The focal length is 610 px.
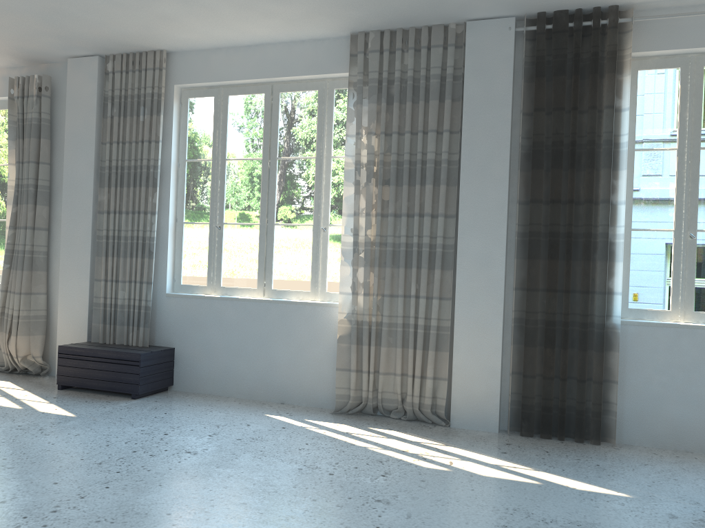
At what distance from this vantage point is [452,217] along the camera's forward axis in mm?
4919

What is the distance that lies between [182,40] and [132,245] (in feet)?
6.43

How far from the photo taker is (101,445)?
400cm

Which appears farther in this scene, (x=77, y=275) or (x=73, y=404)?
(x=77, y=275)

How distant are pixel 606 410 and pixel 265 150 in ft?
11.9

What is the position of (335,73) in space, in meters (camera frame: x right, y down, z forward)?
(-0.15, -1.73, 5.31)

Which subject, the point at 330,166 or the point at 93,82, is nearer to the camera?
the point at 330,166

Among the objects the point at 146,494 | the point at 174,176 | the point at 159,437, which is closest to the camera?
the point at 146,494

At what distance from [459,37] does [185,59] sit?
102 inches

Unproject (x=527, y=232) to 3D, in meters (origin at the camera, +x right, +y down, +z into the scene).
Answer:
(1.36, -0.30, 4.76)

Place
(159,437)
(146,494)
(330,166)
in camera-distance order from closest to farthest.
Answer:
(146,494)
(159,437)
(330,166)

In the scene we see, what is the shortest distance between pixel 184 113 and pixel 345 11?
6.59 feet

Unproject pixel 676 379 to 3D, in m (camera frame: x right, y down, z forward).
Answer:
(2.35, 0.79, 4.43)

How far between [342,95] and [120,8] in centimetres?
192

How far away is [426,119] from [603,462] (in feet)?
9.49

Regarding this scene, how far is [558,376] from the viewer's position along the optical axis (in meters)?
4.65

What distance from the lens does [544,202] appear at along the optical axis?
4722mm

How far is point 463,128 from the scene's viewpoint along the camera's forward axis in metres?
4.82

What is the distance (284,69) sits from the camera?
5463 mm

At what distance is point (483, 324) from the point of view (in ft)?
15.6

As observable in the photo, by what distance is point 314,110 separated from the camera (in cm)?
548

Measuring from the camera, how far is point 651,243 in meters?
4.58

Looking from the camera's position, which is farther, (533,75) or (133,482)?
(533,75)
